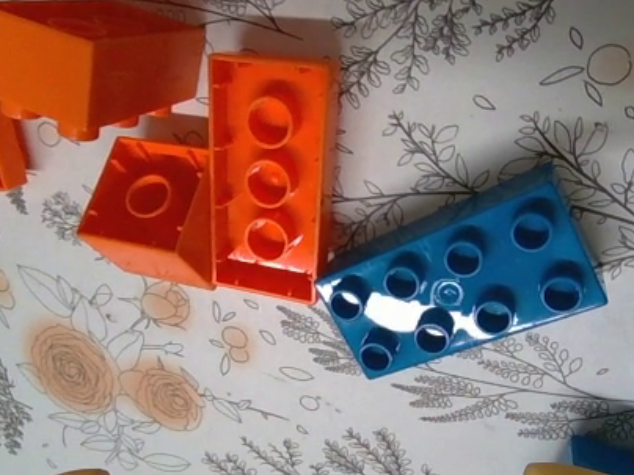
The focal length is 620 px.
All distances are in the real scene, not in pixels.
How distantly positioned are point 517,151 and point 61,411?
197 millimetres

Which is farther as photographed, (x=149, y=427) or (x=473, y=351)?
(x=149, y=427)

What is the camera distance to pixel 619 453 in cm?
16.4

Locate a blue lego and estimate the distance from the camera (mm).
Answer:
(463, 293), 146 mm

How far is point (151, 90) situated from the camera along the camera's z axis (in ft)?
0.491

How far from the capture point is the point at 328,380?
19.2cm

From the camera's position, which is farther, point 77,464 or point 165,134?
point 77,464

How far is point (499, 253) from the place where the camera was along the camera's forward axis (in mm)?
140

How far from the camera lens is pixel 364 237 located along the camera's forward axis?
0.171m

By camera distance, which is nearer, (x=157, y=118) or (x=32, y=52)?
(x=32, y=52)

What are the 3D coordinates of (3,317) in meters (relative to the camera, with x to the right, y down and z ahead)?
(-0.120, 0.031, 0.231)

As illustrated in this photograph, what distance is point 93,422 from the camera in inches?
9.30

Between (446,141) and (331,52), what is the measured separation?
0.120 ft

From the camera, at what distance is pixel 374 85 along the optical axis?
0.156 metres

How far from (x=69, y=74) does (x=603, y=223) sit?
12.7cm

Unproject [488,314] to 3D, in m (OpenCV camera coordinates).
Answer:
(0.041, 0.018, 0.146)

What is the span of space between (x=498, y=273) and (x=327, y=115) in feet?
0.181

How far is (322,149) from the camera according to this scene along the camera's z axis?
0.151m
